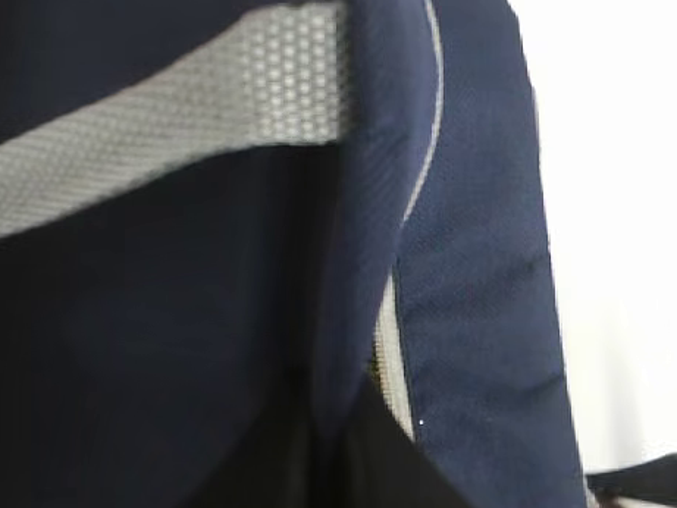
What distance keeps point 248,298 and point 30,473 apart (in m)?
0.05

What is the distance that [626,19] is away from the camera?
608 millimetres

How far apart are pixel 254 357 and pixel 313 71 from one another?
1.97 inches

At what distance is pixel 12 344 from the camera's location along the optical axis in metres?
0.12

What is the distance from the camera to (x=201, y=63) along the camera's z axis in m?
0.10

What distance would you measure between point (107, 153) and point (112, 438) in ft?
0.17

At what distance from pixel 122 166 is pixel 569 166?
48.9 centimetres

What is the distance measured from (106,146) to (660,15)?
0.65 meters

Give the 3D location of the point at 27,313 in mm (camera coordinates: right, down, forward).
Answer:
(-54, 10, 123)

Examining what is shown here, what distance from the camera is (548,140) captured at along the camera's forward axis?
1.748ft

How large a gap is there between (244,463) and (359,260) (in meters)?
0.03

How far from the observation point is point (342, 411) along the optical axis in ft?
0.33

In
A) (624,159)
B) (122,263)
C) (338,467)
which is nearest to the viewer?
(338,467)

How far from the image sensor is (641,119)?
611mm

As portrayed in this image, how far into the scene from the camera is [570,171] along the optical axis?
54.7 centimetres

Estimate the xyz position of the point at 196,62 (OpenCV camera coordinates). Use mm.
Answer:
(-19, -26, 97)

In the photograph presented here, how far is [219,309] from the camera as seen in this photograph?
121 mm

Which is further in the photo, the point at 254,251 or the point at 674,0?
the point at 674,0

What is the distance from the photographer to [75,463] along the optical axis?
12.7cm

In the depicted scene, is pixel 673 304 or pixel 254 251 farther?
pixel 673 304

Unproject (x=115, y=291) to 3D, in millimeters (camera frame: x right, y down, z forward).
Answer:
(-38, 6, 122)

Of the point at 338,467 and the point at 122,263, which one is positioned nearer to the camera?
the point at 338,467

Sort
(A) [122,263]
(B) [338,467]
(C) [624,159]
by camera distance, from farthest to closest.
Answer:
(C) [624,159] → (A) [122,263] → (B) [338,467]
